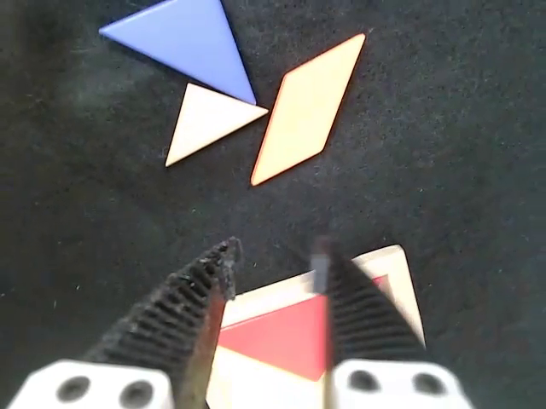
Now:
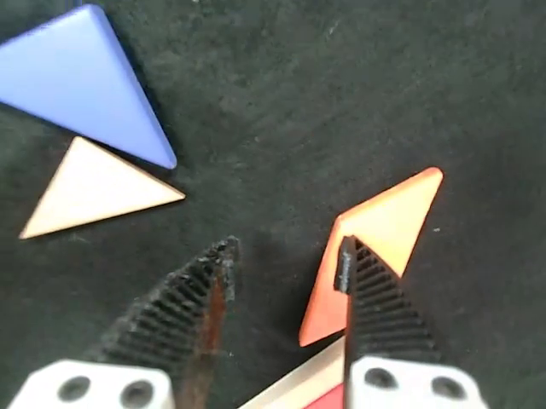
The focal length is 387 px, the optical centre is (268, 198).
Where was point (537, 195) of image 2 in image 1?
[486, 172]
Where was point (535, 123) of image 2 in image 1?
[491, 120]
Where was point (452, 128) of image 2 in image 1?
[434, 115]
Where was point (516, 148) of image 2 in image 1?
[476, 136]
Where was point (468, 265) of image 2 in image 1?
[433, 217]
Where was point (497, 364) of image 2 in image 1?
[445, 297]
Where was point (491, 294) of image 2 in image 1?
[446, 242]
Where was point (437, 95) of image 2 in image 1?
[427, 91]
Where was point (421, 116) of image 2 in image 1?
[415, 103]
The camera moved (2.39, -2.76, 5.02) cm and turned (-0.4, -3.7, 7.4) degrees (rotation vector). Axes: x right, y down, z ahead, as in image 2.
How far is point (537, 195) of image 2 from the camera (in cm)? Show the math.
In image 1: (486, 172)
Lens distortion: small
With the camera's turn undone = (486, 172) rotated by (0.4, 3.7, -7.4) degrees = (515, 138)
Parallax in y = 138 - 195 = -57 px
Pixels from centre = 138 - 198 = -60 px
Depth = (focal length * move down - pixels from centre * move ahead) / parallax = (387 * (-2.76) - (-60) * 5.02) / (-57) = (-1068.12 - (-301.2)) / (-57) = -766.92 / (-57) = 13.5 cm
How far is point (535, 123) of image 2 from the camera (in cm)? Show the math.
In image 1: (491, 120)
Lens distortion: small
With the camera's turn undone = (491, 120) rotated by (0.4, 3.7, -7.4) degrees = (513, 83)
Parallax in y = 83 - 123 = -40 px
Pixels from centre = 83 - 198 = -115 px
Depth = (focal length * move down - pixels from centre * move ahead) / parallax = (387 * (-2.76) - (-115) * 5.02) / (-40) = (-1068.12 - (-577.3)) / (-40) = -490.82 / (-40) = 12.3 cm
